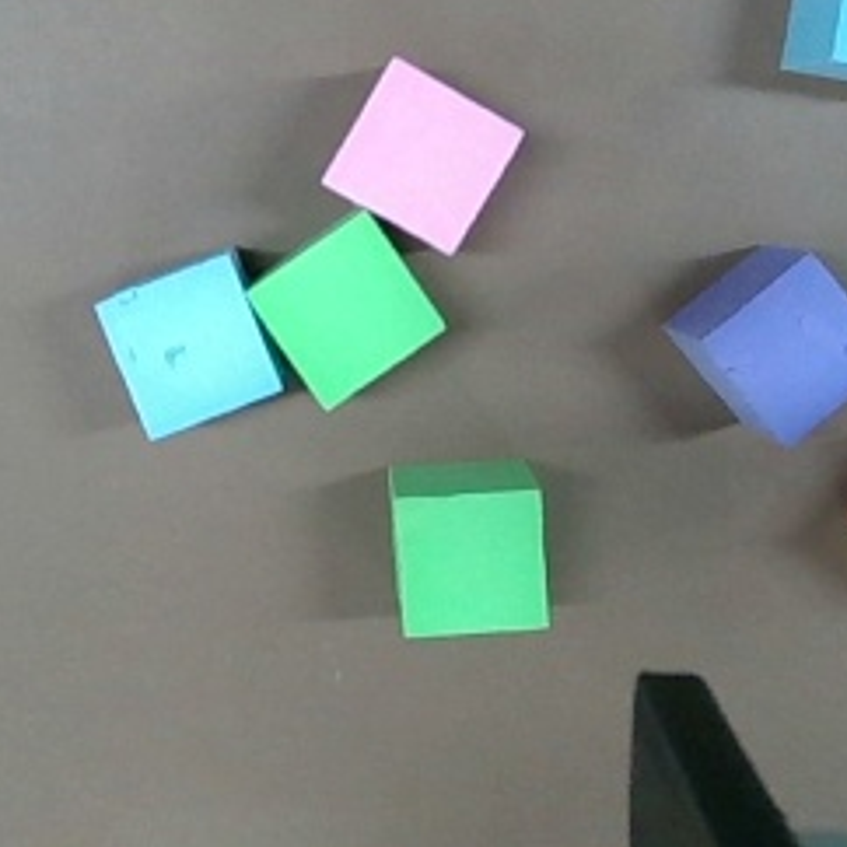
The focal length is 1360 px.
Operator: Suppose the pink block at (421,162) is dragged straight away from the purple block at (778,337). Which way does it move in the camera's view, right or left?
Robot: Left
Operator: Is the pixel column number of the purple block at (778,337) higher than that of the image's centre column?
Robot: Yes
